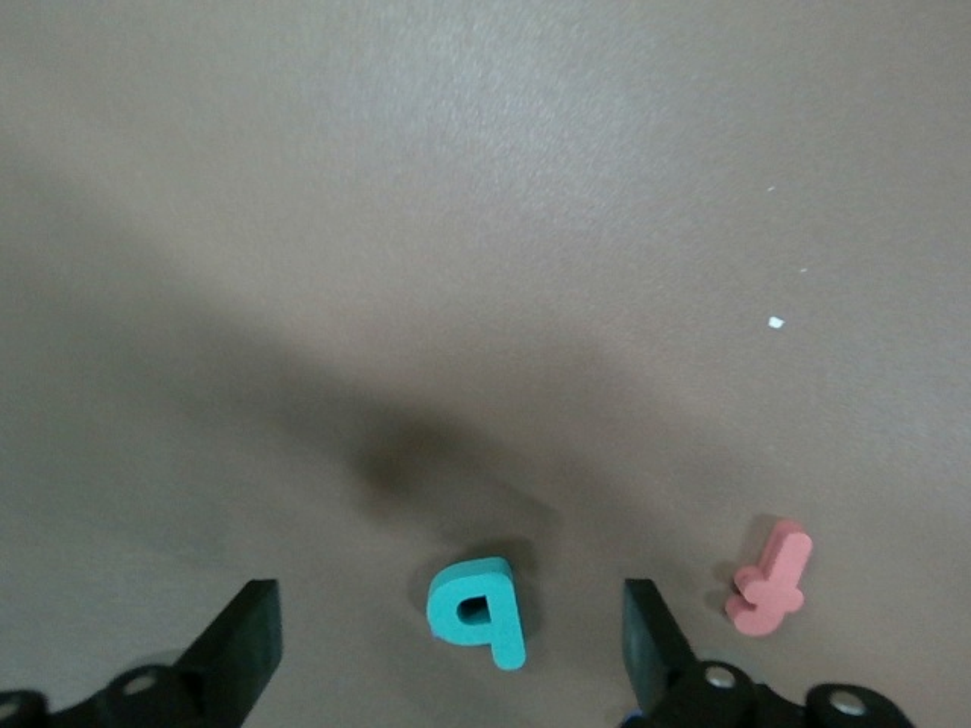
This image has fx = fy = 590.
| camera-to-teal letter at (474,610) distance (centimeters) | 16 |
